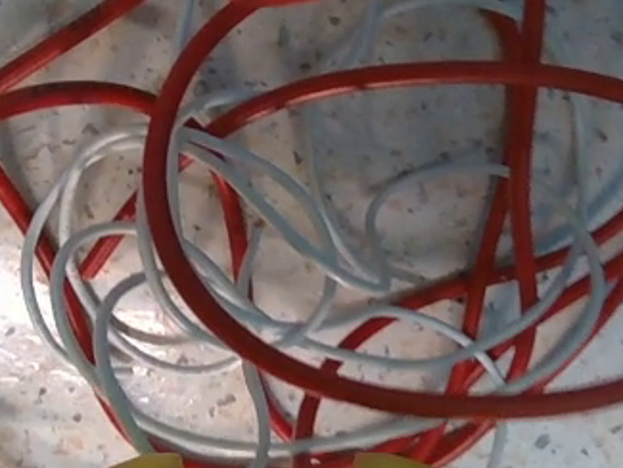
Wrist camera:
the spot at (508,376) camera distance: 0.155 meters.
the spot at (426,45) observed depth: 0.128 meters.
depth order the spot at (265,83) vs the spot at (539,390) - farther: The spot at (539,390).
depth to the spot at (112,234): 0.126 meters.
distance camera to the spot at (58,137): 0.118 meters.
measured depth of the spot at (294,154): 0.129 meters.
